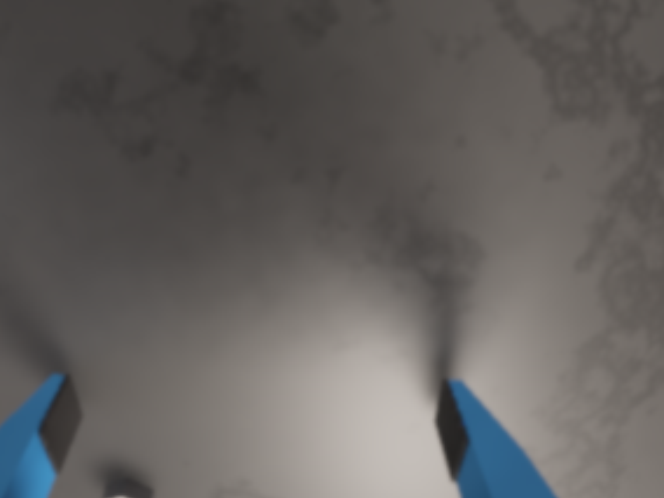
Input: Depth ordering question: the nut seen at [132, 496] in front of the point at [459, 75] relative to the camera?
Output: no
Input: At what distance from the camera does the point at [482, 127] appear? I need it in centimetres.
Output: about 11 centimetres
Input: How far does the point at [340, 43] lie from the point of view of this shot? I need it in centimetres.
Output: about 10 centimetres
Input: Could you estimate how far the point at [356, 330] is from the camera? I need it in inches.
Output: about 5 inches
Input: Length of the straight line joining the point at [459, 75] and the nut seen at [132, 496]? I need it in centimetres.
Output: about 15 centimetres
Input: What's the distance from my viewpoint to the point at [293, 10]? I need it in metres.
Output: about 0.10 metres
